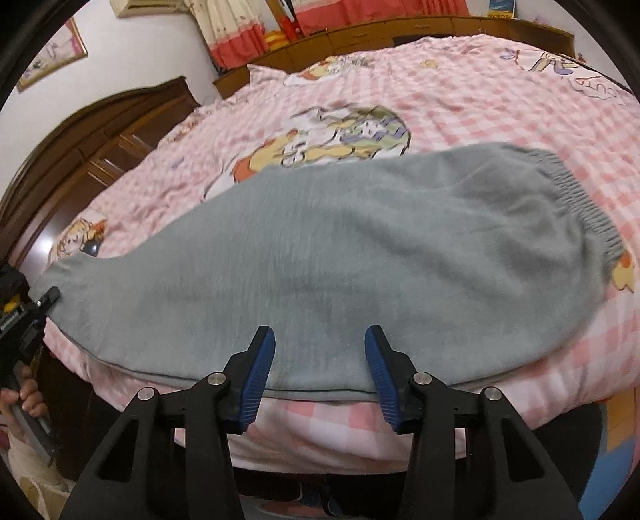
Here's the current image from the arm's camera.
Input: depth from camera for the surface at 482,176
(Unit: inches)
Output: 5.5 inches
Input: Is a bed visible? Yes or no?
Output: Yes
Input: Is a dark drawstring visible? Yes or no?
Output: No
Input: Please identify which of the surface at 417,413 and the surface at 265,95 is nearest the camera.
Output: The surface at 417,413
Input: Locate the pants and estimate the distance from the camera (inches).
Output: 340,260, 6.1 inches
